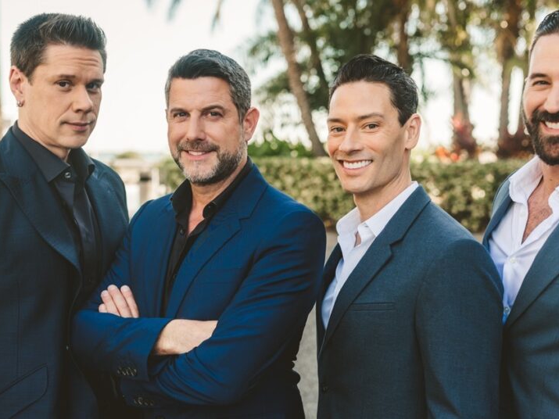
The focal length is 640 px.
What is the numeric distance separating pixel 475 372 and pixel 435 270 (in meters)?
0.36

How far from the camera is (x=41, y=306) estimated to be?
2.56m

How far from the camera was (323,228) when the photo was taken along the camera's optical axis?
106 inches

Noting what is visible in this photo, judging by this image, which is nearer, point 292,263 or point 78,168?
point 292,263

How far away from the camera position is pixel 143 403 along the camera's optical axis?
2564 millimetres

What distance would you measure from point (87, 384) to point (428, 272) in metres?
1.49

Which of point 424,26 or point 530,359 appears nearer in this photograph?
point 530,359

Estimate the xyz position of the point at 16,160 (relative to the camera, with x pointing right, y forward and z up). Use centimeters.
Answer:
(-108, 267, 20)

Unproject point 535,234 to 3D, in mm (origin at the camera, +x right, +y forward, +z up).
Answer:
(971, 2405, -94)

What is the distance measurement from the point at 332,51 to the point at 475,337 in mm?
18594

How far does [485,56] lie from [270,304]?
80.2 feet

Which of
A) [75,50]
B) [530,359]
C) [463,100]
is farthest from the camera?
[463,100]

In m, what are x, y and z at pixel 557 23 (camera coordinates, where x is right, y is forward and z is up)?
(1.06, 2.40, 0.71)

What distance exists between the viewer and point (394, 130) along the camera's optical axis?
257cm

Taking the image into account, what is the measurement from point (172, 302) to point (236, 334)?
14.5 inches

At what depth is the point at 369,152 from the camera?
2.55m

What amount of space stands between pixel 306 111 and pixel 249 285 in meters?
11.8

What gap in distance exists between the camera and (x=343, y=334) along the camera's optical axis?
2412 millimetres

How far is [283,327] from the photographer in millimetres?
2493

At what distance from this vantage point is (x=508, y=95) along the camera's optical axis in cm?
1754

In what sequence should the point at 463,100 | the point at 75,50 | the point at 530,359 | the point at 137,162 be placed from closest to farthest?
the point at 530,359
the point at 75,50
the point at 137,162
the point at 463,100

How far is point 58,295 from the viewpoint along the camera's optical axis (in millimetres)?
2625
